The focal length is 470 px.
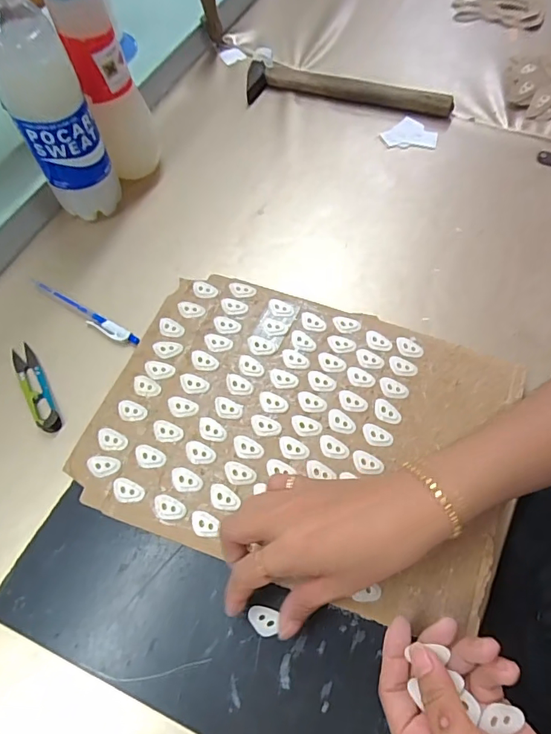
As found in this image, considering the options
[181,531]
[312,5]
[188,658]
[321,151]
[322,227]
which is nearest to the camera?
[188,658]

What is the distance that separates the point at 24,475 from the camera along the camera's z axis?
1.293 ft

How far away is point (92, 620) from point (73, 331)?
0.866ft

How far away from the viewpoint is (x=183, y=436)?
0.378 meters

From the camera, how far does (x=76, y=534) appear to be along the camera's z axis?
1.136ft

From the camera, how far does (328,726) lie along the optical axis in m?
0.271

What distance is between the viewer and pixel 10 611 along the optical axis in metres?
0.319

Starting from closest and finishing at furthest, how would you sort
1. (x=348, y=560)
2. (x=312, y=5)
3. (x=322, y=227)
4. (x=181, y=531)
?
(x=348, y=560)
(x=181, y=531)
(x=322, y=227)
(x=312, y=5)

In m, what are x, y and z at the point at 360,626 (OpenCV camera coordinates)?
(0.059, 0.181, 0.301)

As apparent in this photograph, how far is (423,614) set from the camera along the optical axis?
0.300 m

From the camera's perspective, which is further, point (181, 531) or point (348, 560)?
point (181, 531)

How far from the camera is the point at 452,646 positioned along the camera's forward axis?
24.7 centimetres

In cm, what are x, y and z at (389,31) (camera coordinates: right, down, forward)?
(15.8, -43.9, 69.5)

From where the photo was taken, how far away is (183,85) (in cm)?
66.7

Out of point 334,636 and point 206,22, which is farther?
point 206,22

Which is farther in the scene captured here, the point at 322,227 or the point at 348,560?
the point at 322,227

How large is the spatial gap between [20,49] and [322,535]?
42.8 centimetres

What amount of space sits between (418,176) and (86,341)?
0.402 metres

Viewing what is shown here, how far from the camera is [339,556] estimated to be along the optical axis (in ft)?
0.825

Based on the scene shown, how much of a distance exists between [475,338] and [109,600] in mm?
384

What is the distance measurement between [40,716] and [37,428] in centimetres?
21.7

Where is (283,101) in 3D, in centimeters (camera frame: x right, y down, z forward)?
(1.5, -31.9, 64.1)

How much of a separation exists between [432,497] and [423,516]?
13 millimetres
